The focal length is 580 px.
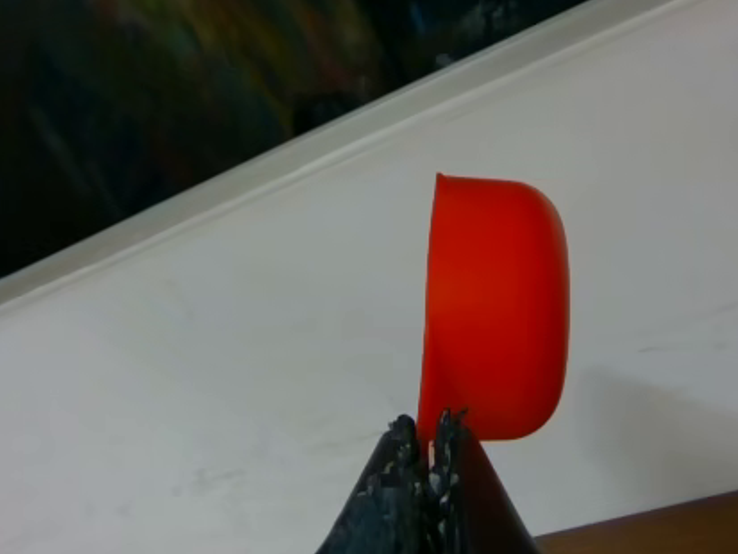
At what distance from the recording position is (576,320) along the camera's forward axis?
0.41 m

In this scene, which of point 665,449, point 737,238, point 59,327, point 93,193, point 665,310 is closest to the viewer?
point 737,238

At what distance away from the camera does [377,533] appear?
2.67 inches

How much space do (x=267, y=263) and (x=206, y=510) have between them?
26.0cm

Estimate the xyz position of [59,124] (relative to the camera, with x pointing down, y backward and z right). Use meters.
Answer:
(-0.360, -1.417, -0.723)

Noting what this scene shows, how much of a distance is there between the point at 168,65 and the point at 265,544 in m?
1.36

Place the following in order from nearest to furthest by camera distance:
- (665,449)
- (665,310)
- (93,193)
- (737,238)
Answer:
(737,238) → (665,310) → (665,449) → (93,193)

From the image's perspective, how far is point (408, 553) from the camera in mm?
64

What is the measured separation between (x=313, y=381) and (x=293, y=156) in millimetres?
180

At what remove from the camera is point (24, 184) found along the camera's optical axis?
4.395ft

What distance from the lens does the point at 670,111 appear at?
35.3cm

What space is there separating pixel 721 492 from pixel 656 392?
0.10 m

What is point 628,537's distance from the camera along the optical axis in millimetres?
441

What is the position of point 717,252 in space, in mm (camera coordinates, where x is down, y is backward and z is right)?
(-16, -374, 237)

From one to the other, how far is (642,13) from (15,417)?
24.51 inches

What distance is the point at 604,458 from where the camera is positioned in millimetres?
445

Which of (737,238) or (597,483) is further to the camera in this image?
(597,483)

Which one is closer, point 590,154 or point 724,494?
point 590,154

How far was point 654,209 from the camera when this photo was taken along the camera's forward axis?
14.72 inches

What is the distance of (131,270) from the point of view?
0.48m

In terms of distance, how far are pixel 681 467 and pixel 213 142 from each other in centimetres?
144.3

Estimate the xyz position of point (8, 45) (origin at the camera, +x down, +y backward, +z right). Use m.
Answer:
(-0.518, -1.350, -0.801)
